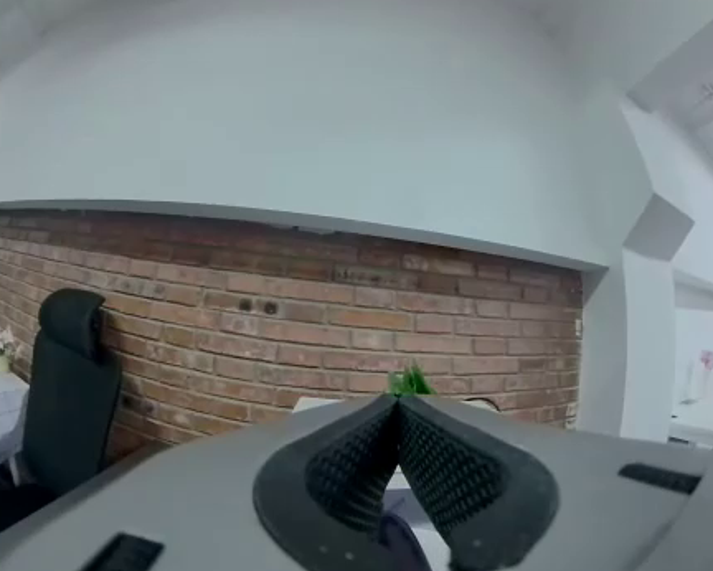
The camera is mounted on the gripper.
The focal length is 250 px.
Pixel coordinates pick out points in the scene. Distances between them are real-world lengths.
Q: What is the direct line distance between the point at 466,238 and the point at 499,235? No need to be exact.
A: Roughly 0.10 meters.
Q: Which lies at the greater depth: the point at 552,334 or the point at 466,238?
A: The point at 552,334.
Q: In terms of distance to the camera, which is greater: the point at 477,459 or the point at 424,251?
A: The point at 424,251.
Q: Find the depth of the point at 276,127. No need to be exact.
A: Roughly 0.59 meters.
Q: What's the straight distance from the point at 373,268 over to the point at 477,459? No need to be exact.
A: Roughly 0.64 meters.
